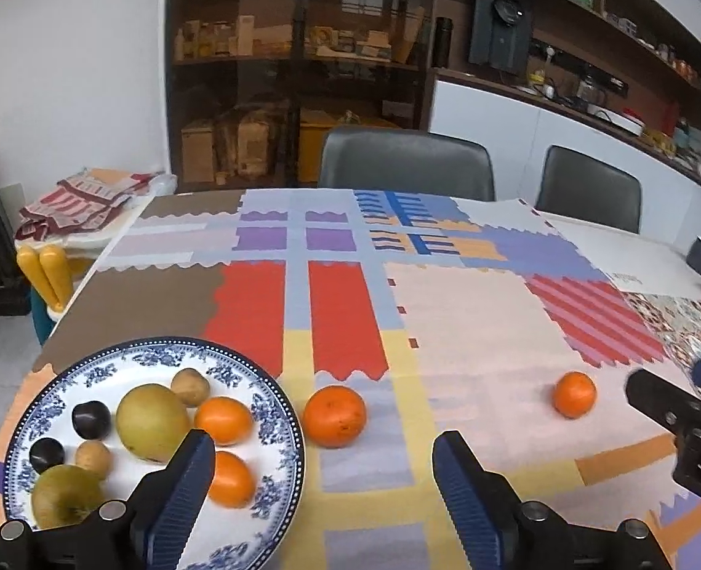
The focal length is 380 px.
1. Distance from the surface at 306,287 to the patchwork cloth at pixel 452,314 (cm)?
Roughly 15.0 cm.
2. nearer the camera? the surface at 49,87 or the surface at 143,322
The surface at 143,322.
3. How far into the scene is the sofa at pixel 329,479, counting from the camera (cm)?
No sofa in view, so I can't say.
4. Locate the blue-and-white plate and estimate the distance from the camera (cm).
266,510, 17.9 cm
